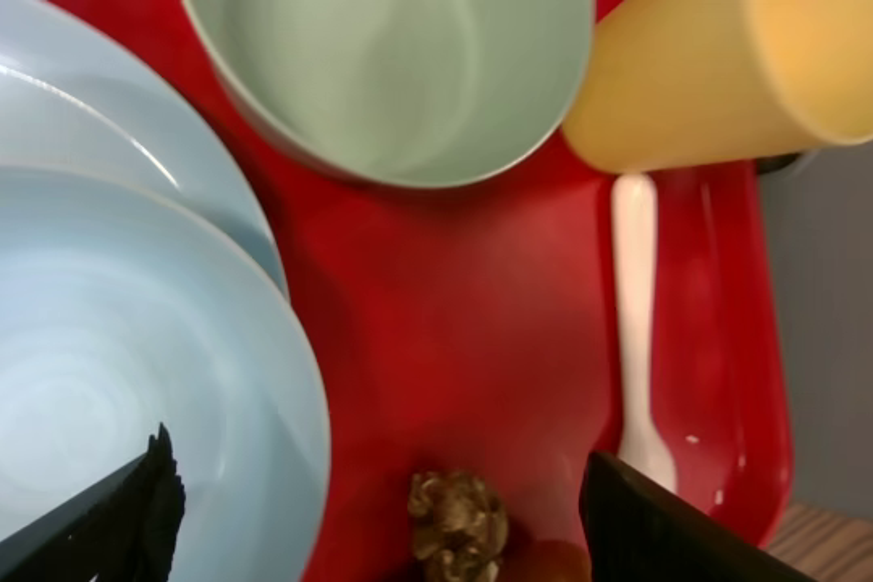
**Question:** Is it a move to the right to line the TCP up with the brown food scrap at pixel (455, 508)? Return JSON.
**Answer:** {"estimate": true}

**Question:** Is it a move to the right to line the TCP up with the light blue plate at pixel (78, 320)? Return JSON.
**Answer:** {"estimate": false}

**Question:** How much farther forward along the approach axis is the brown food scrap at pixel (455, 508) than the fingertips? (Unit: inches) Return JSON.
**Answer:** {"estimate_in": 1.9}

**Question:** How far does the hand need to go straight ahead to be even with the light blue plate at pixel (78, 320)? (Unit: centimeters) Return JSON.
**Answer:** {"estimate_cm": 5.5}

